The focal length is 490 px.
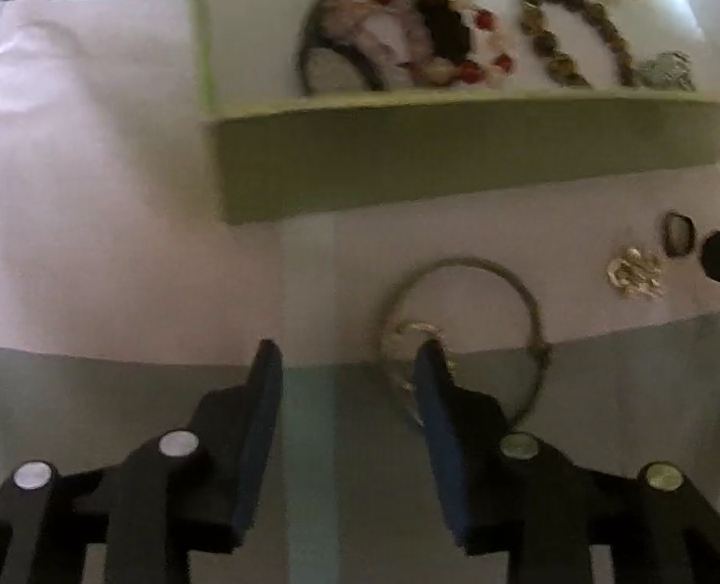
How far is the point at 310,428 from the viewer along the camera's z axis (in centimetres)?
14.0

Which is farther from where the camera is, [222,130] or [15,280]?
[15,280]

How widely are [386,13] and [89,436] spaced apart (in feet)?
0.562

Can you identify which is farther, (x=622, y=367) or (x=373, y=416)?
(x=622, y=367)

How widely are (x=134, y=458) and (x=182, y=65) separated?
0.414ft

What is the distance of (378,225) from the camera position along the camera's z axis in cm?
15.1

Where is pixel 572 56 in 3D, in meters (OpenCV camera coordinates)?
(0.092, -0.097, 0.178)

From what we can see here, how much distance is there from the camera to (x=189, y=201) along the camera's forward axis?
13.9 centimetres

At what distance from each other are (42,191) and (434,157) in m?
0.119

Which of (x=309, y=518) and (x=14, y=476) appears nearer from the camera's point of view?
(x=14, y=476)

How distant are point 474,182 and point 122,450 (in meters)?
0.134

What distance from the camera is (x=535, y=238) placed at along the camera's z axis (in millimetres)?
163

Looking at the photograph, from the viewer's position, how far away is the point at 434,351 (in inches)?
4.33

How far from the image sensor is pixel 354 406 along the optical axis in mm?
144

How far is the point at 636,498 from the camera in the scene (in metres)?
0.066

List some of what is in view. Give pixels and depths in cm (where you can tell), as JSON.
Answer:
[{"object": "gold brooch", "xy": [634, 272], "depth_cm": 16.7}, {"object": "green box", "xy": [426, 176], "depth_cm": 13.0}, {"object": "small dark ring", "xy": [678, 232]}, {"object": "thin metal bangle", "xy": [466, 328]}]

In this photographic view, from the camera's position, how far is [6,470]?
4.60 inches

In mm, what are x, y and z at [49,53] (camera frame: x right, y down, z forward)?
(-110, -80, 132)
